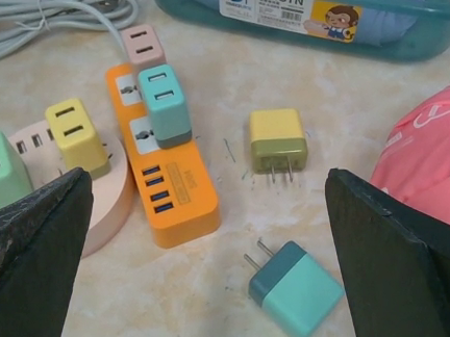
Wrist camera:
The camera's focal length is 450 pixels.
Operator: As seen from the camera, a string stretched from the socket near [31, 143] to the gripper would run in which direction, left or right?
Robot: Right
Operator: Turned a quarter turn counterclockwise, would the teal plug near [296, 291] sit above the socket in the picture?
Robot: Yes
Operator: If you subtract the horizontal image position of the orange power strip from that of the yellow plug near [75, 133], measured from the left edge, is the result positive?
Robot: No
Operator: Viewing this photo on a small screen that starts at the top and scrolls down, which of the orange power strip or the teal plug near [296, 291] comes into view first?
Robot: The orange power strip
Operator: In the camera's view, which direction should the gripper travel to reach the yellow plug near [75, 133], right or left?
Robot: Left
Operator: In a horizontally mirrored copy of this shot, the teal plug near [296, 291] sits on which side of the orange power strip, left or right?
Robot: Left
